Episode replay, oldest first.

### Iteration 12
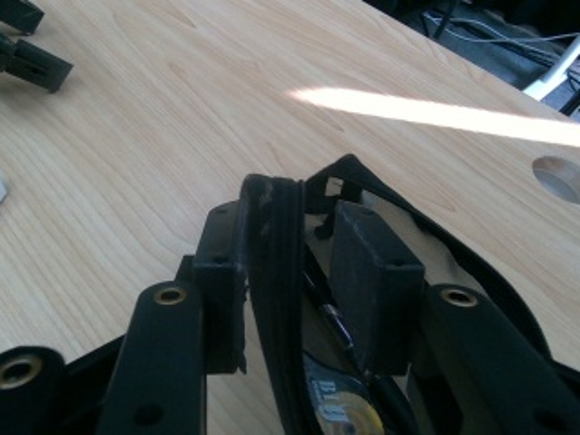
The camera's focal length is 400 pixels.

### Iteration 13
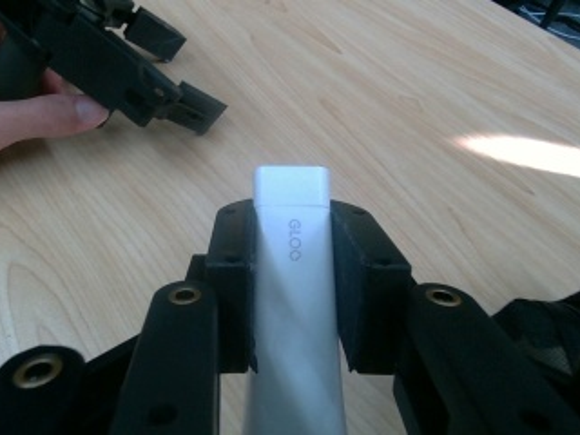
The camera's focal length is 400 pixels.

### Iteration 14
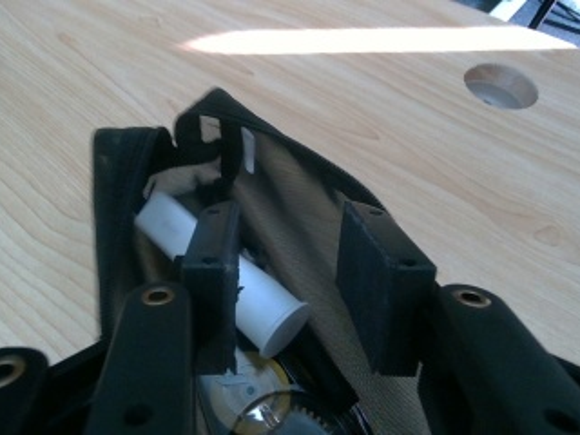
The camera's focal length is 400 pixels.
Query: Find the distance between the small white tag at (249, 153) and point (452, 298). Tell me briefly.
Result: About 123 millimeters, straight-line.
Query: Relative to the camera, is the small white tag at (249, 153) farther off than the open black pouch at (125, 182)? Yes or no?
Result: yes
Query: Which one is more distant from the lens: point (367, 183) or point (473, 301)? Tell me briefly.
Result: Looks like point (367, 183).
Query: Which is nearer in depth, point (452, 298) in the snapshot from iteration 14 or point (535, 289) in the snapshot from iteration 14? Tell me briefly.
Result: That's point (452, 298) in the snapshot from iteration 14.
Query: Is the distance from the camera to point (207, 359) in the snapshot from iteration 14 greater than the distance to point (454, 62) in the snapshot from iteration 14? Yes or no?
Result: no
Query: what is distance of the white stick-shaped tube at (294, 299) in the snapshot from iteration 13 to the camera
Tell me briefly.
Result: Around 92 millimeters.
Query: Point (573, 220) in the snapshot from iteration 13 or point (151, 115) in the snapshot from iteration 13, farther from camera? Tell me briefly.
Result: Looks like point (573, 220) in the snapshot from iteration 13.
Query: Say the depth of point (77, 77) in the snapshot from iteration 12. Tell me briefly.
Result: The depth is 288 millimeters.
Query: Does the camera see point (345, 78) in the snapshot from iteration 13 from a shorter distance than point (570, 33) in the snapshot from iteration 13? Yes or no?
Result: yes
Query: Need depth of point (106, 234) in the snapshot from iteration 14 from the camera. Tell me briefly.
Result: 117 millimeters from the camera.
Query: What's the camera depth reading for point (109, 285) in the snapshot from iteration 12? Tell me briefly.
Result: Close to 198 millimeters.
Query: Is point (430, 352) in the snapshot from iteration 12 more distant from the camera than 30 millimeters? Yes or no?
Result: yes
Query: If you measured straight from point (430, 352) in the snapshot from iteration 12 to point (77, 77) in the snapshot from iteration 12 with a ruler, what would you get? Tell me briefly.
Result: Around 316 millimeters.
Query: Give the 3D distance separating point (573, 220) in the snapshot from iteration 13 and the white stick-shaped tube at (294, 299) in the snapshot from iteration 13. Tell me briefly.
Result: Around 244 millimeters.
